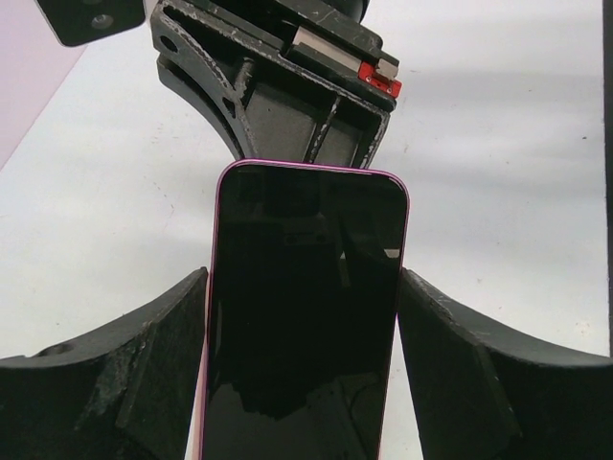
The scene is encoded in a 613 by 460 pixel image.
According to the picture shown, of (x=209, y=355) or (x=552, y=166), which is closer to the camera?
(x=209, y=355)

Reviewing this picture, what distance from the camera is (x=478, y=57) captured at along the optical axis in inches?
15.33

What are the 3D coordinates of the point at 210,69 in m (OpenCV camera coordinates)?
(-0.039, -0.063, 0.145)

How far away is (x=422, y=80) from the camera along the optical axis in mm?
394

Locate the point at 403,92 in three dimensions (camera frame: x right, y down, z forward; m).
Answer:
(0.099, -0.149, 0.394)

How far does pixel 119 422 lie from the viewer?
0.072 m

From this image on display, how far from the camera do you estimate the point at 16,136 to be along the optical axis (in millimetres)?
522

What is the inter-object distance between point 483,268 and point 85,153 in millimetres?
486

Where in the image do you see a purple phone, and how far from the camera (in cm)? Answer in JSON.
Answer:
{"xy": [305, 326], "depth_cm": 13.3}

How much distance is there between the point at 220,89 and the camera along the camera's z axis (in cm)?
15.0

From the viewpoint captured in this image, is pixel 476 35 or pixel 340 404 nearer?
pixel 340 404

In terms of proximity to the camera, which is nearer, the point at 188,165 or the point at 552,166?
the point at 552,166

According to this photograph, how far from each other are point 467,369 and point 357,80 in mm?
115

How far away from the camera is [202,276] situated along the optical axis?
0.450ft

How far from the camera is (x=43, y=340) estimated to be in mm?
369

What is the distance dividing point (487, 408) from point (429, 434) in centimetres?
4.2

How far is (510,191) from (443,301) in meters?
0.250

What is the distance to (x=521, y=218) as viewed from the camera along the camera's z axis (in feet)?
0.994
